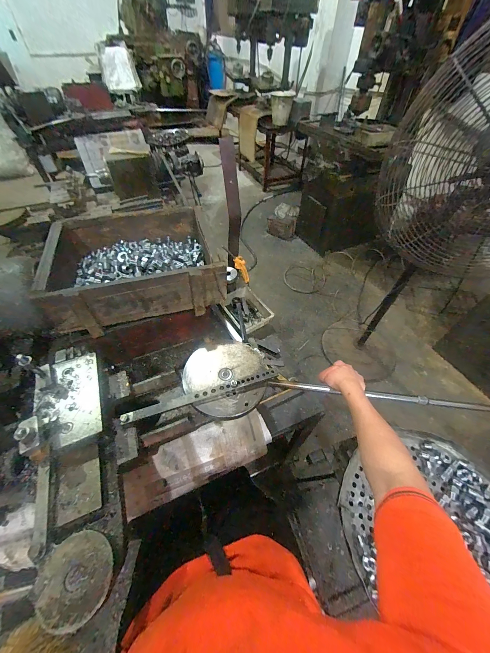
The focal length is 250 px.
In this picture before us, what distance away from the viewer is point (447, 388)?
4.901 feet

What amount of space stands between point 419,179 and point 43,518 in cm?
249.6

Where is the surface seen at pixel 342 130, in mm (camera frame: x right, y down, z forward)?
(686, -1383, 1764)

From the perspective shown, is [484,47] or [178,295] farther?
[484,47]

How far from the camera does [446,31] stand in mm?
1476

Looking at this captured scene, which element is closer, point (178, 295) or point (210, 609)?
point (210, 609)

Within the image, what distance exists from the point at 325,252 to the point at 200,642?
2.436 metres

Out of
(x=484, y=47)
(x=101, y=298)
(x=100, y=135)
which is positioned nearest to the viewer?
(x=101, y=298)

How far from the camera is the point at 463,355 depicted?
5.146 feet

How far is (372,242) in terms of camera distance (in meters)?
2.191

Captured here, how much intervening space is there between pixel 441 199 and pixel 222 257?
2000 millimetres

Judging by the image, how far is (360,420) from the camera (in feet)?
1.444

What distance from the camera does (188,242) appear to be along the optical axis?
2.609ft

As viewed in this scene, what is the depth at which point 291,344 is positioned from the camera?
67.03 inches

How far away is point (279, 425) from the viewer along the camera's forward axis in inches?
25.43

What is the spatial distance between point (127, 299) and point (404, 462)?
0.592 m

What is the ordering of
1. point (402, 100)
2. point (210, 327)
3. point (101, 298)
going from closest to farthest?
point (101, 298)
point (210, 327)
point (402, 100)

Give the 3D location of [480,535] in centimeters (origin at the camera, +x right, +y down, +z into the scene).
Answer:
(48.1, 42.6, 51.1)

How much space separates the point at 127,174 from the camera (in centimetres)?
108.6

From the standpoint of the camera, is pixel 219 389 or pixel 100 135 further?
pixel 100 135

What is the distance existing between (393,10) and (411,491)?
2.285 metres

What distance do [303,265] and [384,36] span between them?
55.66 inches

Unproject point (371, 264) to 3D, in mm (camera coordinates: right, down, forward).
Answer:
(1110, -542, 2196)
